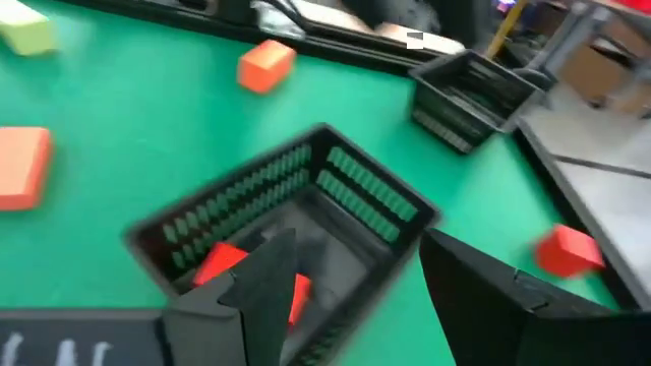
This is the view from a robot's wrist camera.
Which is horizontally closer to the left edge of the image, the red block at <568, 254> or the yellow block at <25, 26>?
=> The yellow block
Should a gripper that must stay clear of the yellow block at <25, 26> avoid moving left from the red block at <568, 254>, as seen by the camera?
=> Yes
